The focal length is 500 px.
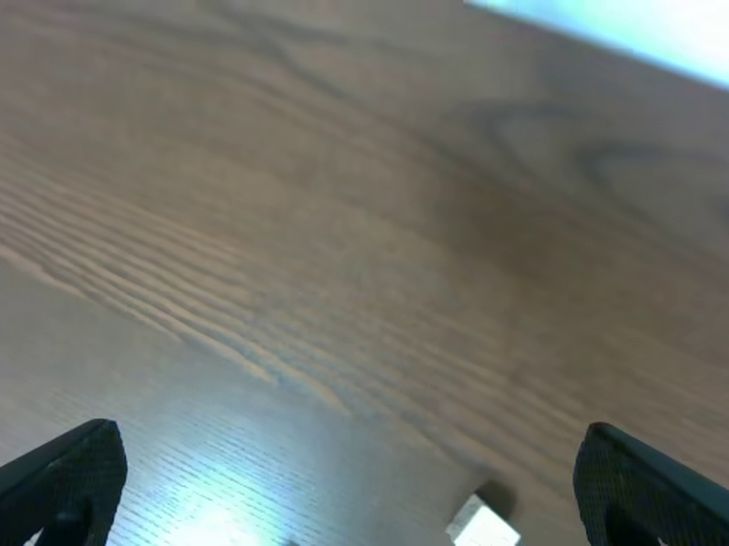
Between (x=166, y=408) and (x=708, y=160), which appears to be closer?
(x=166, y=408)

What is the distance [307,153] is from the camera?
1.285 feet

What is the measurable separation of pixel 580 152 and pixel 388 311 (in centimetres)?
19.9

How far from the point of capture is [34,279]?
1.207 ft

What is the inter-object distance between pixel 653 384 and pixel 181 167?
15.36 inches

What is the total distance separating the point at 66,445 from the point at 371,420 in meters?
0.289

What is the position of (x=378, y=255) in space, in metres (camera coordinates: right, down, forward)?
(0.011, -0.013, 0.375)

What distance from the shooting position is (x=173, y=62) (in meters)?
0.408

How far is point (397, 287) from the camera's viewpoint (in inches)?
14.56

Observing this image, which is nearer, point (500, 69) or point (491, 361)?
point (491, 361)

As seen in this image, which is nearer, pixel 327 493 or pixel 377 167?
pixel 327 493

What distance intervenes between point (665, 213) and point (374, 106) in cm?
24.0

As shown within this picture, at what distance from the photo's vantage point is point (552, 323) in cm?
36.5

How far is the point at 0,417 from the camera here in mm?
347

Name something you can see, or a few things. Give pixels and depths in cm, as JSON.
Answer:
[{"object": "pale block", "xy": [482, 525], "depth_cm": 30.9}]

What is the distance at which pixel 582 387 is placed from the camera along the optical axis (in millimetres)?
356

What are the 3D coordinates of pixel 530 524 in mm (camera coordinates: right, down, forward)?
(113, 171, 337)

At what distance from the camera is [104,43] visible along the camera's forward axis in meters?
0.411
